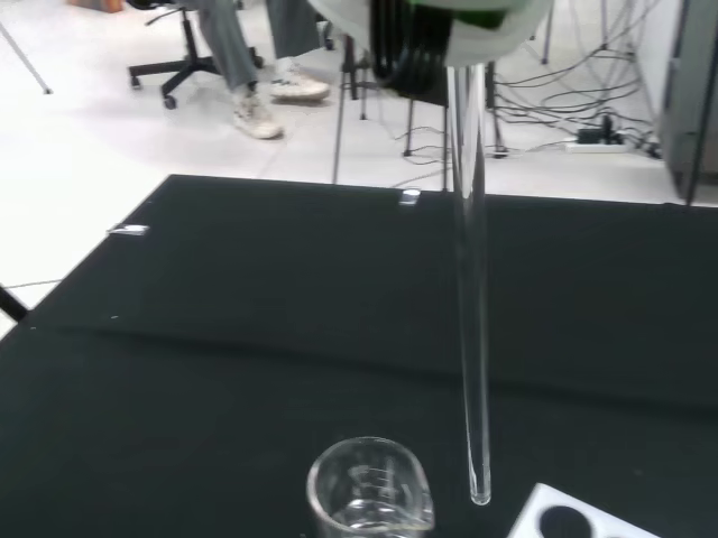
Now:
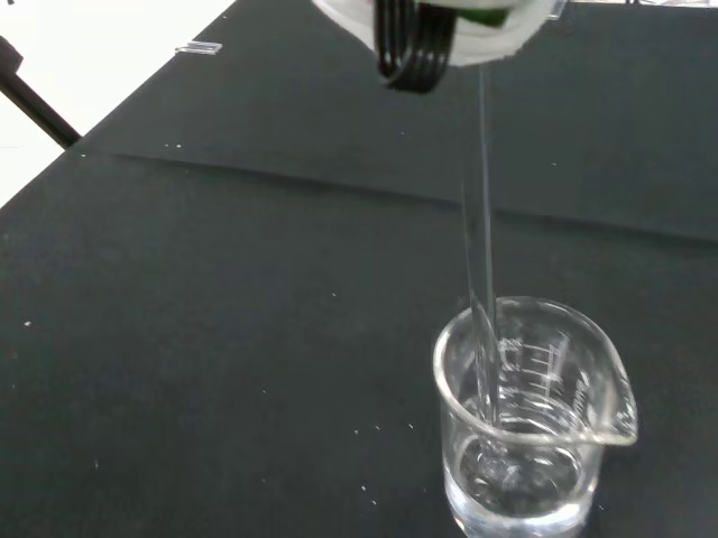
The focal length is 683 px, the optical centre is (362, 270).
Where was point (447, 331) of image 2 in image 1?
[317, 463]
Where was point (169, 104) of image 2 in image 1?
[105, 281]
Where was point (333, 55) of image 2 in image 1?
[240, 235]
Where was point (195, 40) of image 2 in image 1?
[125, 223]
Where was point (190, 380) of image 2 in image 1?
[131, 513]
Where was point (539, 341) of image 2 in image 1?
[378, 465]
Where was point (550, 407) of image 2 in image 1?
[393, 510]
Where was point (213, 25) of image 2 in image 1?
[140, 209]
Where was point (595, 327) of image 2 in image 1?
[406, 453]
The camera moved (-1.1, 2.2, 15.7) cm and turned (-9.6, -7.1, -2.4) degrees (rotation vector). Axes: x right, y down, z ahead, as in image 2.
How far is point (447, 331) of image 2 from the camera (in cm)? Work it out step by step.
In image 1: (317, 463)
Lens distortion: small
Without the rotation = (317, 463) rotated by (9.6, 7.1, 2.4) degrees = (397, 343)
Disparity in x = 397 - 447 = -50 px
Pixels from centre = 397 - 362 = 35 px
Depth = (focal length * move right - pixels from centre * move ahead) / disparity = (683 * (-1.1) - 35 * 15.7) / (-50) = (-751.3 - 549.5) / (-50) = -1300.8 / (-50) = 26.0 cm
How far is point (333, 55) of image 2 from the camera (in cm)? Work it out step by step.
In image 1: (240, 235)
Lens distortion: small
Without the rotation = (240, 235) rotated by (9.6, 7.1, 2.4) degrees = (328, 116)
Disparity in y = 116 - 55 = 61 px
Pixels from centre = 116 - 270 = -154 px
Depth = (focal length * move down - pixels from centre * move ahead) / disparity = (683 * 2.2 - (-154) * 15.7) / 61 = (1502.6 - (-2417.8)) / 61 = 3920.4 / 61 = 64.3 cm
